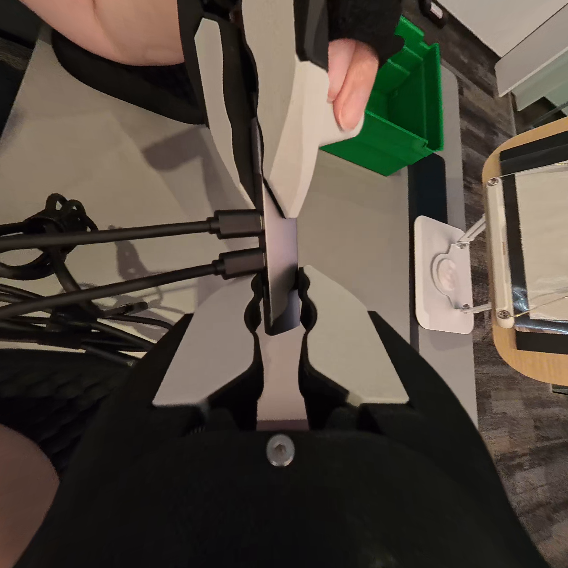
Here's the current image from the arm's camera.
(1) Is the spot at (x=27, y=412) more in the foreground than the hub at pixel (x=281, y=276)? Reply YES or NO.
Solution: NO.
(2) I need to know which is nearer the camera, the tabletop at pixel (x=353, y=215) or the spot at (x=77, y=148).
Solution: spot at (x=77, y=148)
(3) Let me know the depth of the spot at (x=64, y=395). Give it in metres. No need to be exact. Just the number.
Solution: 0.22
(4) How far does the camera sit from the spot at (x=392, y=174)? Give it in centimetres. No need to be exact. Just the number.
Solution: 47
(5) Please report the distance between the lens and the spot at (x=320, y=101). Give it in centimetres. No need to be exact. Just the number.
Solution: 9
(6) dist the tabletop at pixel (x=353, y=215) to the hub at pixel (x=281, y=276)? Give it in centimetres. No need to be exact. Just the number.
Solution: 34
